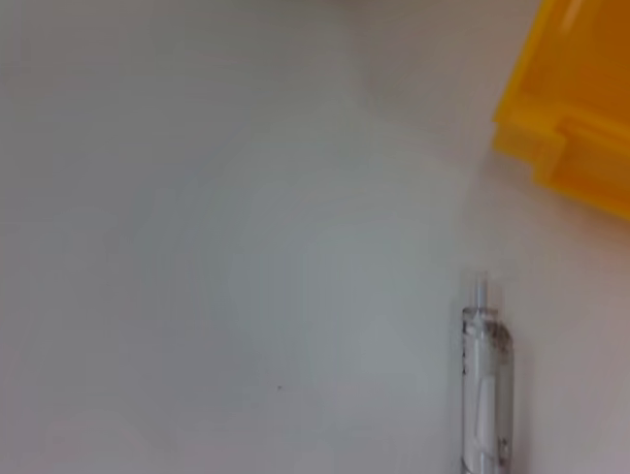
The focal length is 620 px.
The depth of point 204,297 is 0.207 metres.
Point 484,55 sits 0.213 metres from the camera.
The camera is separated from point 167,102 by 0.224 metres.
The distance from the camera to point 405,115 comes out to 0.212 metres.
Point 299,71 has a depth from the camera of 0.220 metres.
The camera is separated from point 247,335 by 0.203 metres.
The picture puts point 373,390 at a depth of 0.195 metres.
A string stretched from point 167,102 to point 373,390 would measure 0.122 metres.
